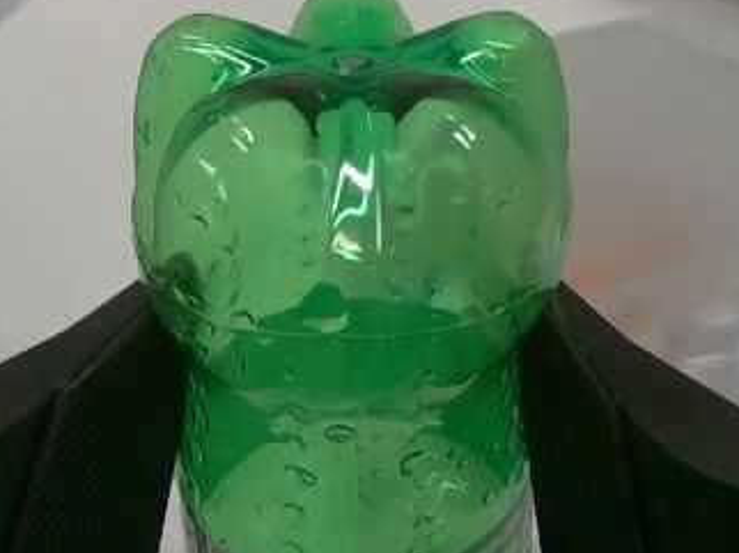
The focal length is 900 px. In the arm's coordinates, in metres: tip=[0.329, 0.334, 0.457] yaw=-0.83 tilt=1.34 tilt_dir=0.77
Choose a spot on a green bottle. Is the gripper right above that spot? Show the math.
Green bottle: at (343, 203)
Going straight down, the gripper lands at: (357, 281)
Gap right in the picture ≈ 0.005 m
Gap up in the picture ≈ -0.006 m (as if seen from straight overhead; perspective puts the point's pixel above the landing spot)
Picture right, in the arm's axes = (cos(yaw), sin(yaw)) = (cos(-0.83), sin(-0.83)) = (0.675, -0.738)
Picture up, in the arm's axes = (-sin(yaw), cos(yaw)) = (0.738, 0.675)
Move = gap right × picture right + gap up × picture up = 0.005 × (0.675, -0.738) + (-0.006) × (0.738, 0.675) = (-0.001, -0.008) m
Goal = tip + move = (0.329, 0.334) + (-0.001, -0.008) = (0.328, 0.326) m
Distance to move = √((-0.001)² + (-0.008)²) = 0.008 m
Lined up (within 0.02 m)? 0.008 < 0.02, so yes
